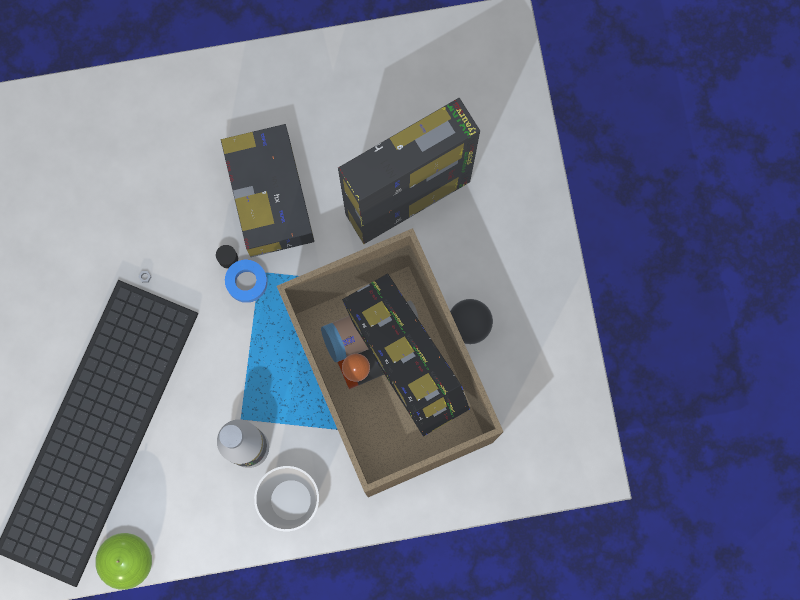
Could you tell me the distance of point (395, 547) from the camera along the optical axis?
2.749 metres

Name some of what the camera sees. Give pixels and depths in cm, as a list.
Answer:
- box [267,190]: 210.2 cm
- ball [355,367]: 201.4 cm

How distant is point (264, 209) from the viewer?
209.8 centimetres

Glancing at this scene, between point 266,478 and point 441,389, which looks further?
point 266,478

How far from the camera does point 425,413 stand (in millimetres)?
1874

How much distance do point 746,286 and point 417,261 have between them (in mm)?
1081

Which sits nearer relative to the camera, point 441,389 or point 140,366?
point 441,389

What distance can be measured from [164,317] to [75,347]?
14.1 centimetres

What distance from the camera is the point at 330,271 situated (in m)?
1.938

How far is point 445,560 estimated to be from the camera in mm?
2745

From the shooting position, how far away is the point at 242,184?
210.4 centimetres

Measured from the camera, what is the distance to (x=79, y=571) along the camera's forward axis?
2.061 m

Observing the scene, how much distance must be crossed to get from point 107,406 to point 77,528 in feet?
0.593

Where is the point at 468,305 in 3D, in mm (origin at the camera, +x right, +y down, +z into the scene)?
(100, 8, 2079)

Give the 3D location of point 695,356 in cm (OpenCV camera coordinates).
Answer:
(58.1, 11.1, 281.1)

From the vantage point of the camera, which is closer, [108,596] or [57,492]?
[57,492]

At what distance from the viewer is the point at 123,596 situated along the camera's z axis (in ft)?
8.969

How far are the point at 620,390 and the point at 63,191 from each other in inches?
46.64
